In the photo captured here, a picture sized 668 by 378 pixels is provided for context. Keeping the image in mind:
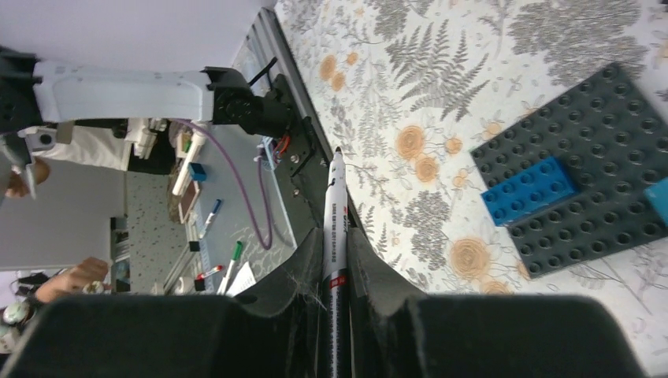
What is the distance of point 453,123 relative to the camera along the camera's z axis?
14.11 inches

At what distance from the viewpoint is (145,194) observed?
2.329 metres

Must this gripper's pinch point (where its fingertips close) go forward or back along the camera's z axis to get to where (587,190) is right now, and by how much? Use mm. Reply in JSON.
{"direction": "forward", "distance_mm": 106}

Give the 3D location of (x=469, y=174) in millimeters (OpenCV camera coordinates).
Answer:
(132, -18, 339)

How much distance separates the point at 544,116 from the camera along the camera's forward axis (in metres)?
0.279

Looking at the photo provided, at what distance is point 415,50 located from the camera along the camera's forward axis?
0.405 metres

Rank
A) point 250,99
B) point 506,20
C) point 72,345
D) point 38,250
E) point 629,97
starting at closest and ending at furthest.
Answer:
point 72,345, point 629,97, point 506,20, point 250,99, point 38,250

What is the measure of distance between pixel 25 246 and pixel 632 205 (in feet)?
8.508

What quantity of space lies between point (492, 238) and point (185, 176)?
2.854 ft

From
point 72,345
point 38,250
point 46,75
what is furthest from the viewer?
point 38,250

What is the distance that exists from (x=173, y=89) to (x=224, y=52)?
390 millimetres

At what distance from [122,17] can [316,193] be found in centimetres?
53.6

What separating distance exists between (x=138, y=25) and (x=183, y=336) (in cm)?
83.1

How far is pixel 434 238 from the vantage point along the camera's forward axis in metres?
0.364

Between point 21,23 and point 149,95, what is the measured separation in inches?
16.05

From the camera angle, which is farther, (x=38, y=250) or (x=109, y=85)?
(x=38, y=250)

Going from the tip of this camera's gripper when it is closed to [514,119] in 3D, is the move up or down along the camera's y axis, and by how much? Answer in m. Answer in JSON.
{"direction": "up", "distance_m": 0.086}

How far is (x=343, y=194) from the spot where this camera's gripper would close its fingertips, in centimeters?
1.9

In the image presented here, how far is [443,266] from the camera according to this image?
1.155 ft

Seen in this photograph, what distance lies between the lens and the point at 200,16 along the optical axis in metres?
0.704

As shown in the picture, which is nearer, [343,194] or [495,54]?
[343,194]

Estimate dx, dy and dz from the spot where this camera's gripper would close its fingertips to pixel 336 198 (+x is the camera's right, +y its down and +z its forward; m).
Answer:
(0.001, -0.016, 0.001)

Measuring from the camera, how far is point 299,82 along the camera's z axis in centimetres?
60.4

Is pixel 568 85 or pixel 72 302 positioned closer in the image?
pixel 72 302

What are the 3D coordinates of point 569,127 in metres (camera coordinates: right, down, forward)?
(0.184, -0.052, 0.268)

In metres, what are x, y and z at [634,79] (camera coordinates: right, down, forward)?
(0.219, -0.083, 0.249)

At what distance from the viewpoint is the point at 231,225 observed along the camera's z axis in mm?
734
